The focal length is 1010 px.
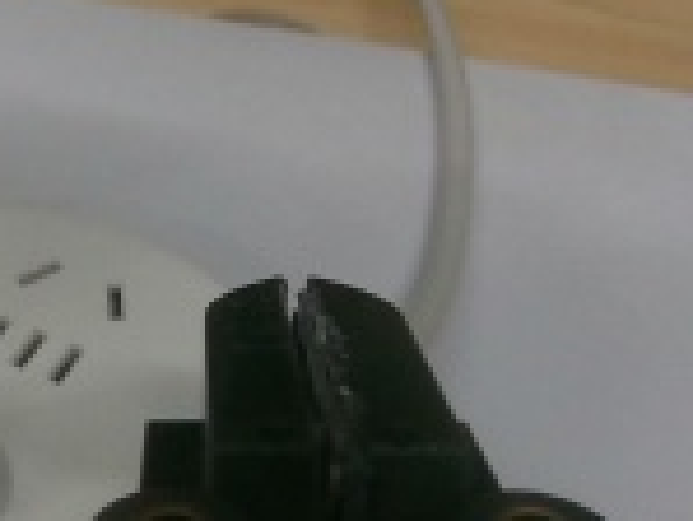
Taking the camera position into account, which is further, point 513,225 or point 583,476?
point 513,225

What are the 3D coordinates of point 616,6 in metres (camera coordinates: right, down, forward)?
(0.082, -0.079, 0.337)

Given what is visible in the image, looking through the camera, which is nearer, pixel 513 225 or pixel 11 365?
pixel 11 365

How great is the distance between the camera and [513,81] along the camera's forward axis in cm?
26.6

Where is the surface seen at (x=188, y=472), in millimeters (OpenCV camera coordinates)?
(-14, 19, 87)

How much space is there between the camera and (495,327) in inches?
8.07

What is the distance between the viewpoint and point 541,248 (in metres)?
0.22

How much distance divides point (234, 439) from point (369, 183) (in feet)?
0.51

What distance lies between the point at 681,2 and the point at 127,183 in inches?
8.11

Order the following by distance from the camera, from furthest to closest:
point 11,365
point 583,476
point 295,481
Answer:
point 583,476
point 11,365
point 295,481

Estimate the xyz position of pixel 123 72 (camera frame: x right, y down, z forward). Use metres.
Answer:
(-0.056, -0.047, 0.248)

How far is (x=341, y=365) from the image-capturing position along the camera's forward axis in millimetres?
91

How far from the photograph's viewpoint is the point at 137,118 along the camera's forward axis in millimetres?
236

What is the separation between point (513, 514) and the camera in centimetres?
7.6

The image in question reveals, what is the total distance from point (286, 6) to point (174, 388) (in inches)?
7.68

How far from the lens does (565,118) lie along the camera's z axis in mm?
257

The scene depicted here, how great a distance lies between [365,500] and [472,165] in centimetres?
16.6

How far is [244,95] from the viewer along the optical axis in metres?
0.25

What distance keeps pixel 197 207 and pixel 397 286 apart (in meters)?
0.05

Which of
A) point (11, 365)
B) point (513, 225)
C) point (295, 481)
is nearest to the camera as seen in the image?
point (295, 481)

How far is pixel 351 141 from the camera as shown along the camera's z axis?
241 millimetres

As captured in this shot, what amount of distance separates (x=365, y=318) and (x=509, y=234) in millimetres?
126
